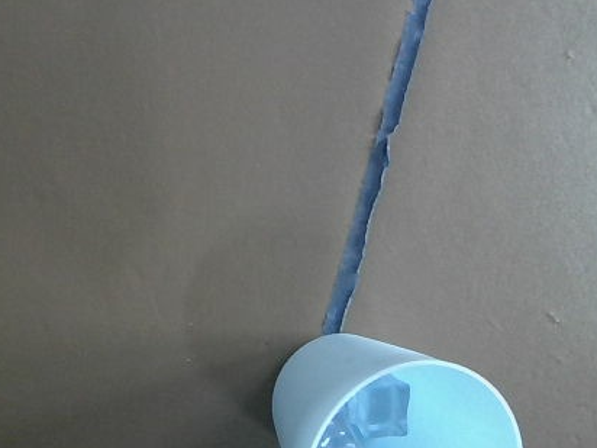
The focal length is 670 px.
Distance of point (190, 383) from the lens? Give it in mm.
281 millimeters

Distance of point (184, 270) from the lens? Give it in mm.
277 millimeters

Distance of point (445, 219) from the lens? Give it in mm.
307 millimeters

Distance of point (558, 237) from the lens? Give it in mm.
324 millimeters

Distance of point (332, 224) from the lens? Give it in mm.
293 millimeters

